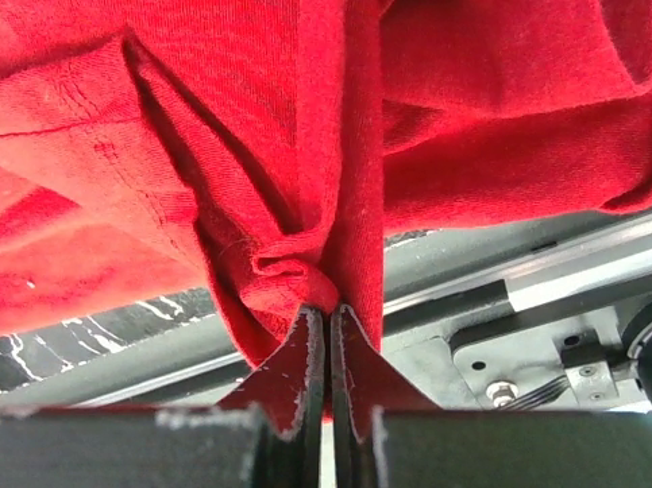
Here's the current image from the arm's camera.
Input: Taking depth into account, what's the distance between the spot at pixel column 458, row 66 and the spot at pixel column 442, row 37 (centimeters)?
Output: 0.9
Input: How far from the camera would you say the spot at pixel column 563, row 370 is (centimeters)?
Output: 22.9
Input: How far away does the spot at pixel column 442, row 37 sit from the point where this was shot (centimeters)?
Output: 14.2
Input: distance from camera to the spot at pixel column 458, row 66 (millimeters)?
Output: 141
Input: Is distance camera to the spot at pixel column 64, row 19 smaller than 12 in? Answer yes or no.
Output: Yes.
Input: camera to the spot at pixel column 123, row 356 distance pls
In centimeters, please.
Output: 27.3
